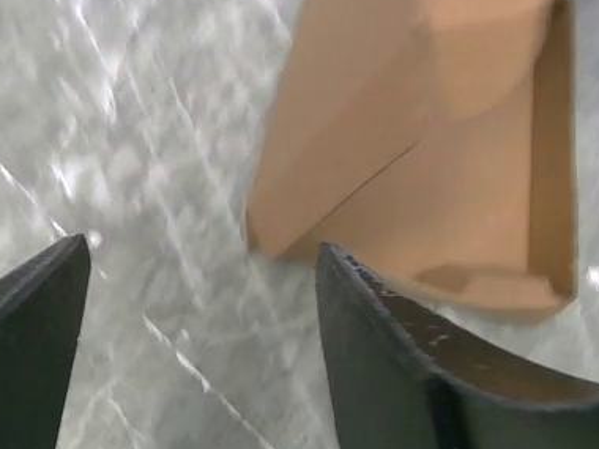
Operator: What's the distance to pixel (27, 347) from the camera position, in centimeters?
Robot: Approx. 10.1 cm
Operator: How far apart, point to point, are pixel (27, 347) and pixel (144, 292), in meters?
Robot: Approx. 0.174 m
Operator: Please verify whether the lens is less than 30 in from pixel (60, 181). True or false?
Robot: True
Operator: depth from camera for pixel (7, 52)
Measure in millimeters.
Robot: Approx. 312 mm
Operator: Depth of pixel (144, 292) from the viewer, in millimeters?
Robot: Approx. 274 mm
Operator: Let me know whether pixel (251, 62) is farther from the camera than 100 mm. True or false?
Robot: True
